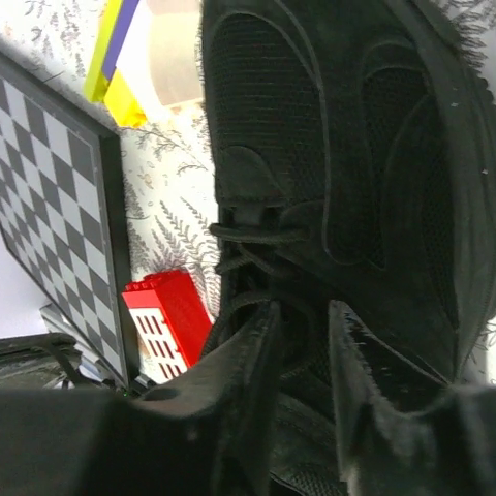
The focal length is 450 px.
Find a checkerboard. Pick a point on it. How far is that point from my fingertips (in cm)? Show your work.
Where the fingertips would meet: pixel (304, 308), depth: about 14.9 cm
Checkerboard: pixel (45, 150), depth: about 38.6 cm
Forward = object depth - fingertip depth = 38.6 - 14.9 = 23.7 cm
Right of the fingertips: about -22.7 cm
Down from the fingertips: about -10.8 cm
Distance = sqrt(forward^2 + right^2 + down^2) = sqrt(23.7^2 + (-22.7)^2 + (-10.8)^2) = 34.5 cm
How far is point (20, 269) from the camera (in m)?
0.693
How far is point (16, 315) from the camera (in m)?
0.701
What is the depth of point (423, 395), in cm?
7.1
